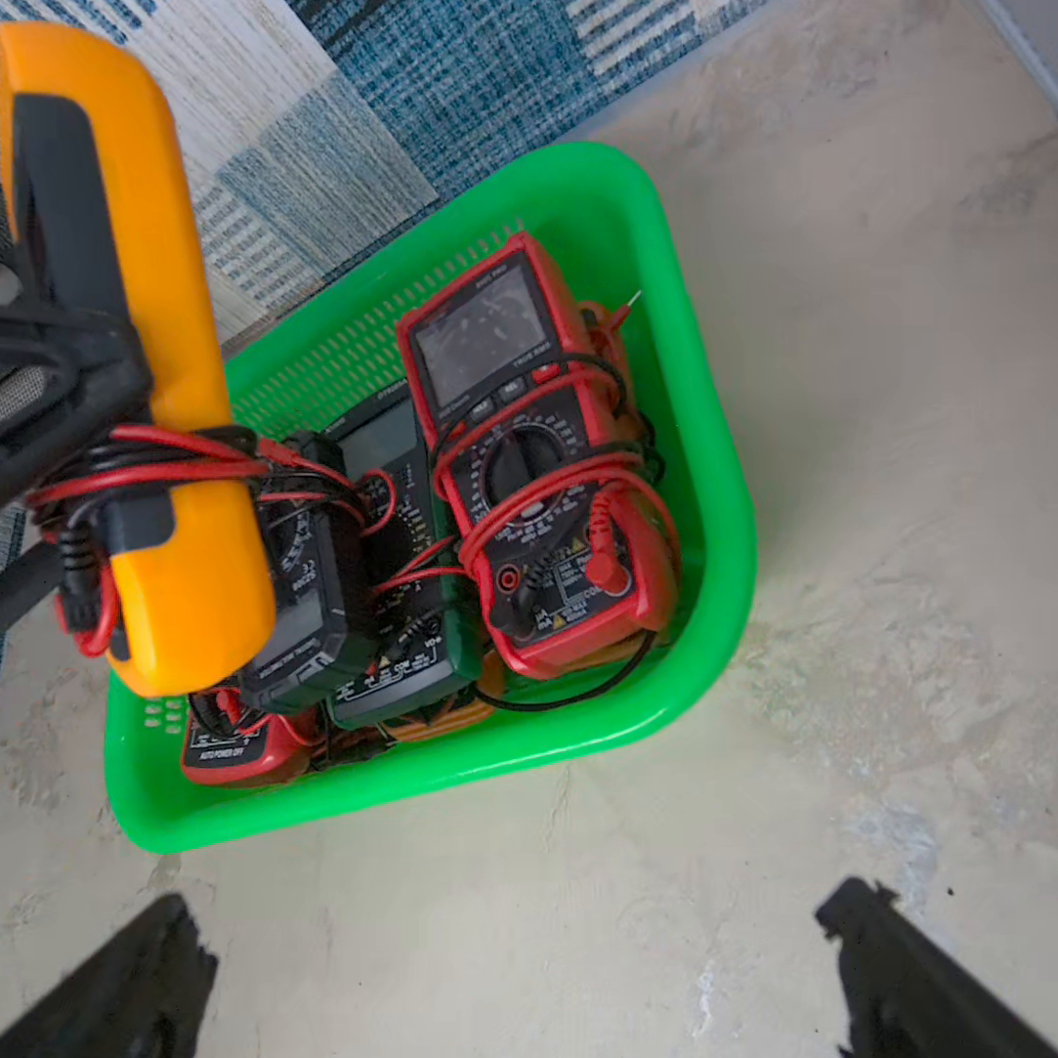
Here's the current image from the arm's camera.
Q1. If the larger red multimeter at column 529, row 414 and the yellow multimeter at column 93, row 179 swapped places, would the larger red multimeter at column 529, row 414 end up farther left in the picture?
A1. Yes.

Q2. Which half of a non-mirrored copy of this photo contains the yellow multimeter at column 93, row 179, right or left?
A2. Left.

